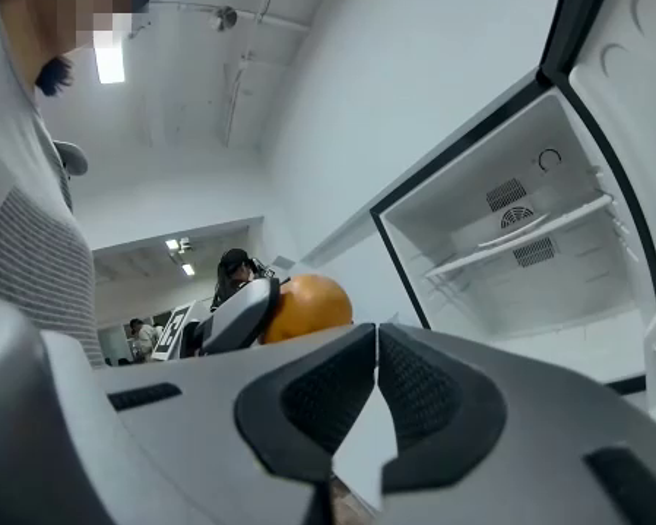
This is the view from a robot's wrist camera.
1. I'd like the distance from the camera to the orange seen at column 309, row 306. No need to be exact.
6 inches
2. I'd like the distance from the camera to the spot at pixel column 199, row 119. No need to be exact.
85 inches
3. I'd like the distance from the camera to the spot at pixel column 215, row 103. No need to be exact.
80 inches
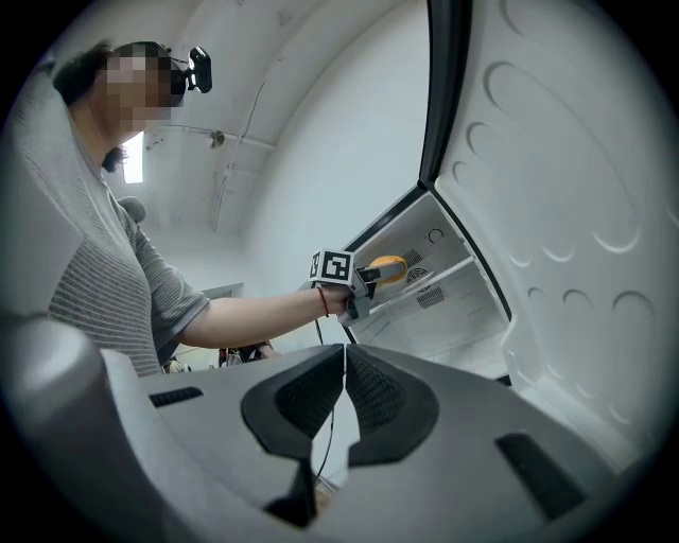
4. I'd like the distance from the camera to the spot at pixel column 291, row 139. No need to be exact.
55 inches
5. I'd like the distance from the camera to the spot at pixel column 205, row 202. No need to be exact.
75 inches
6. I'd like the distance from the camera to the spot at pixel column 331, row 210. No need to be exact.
47 inches
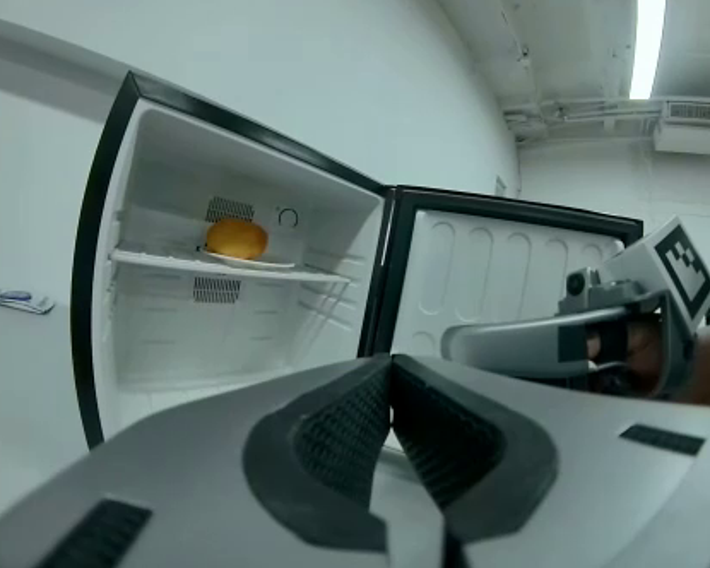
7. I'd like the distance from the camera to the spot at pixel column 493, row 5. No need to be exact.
41 inches
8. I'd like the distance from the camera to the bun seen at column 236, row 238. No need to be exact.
14 inches
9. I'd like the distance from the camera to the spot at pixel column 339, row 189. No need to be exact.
15 inches
